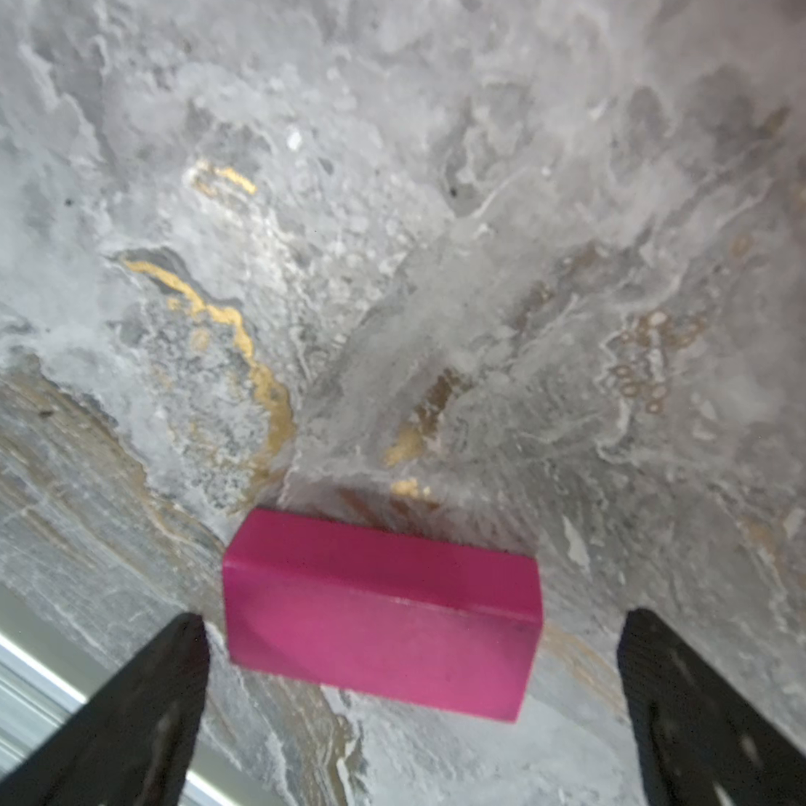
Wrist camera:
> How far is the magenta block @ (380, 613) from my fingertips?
I estimate 1.3 cm.
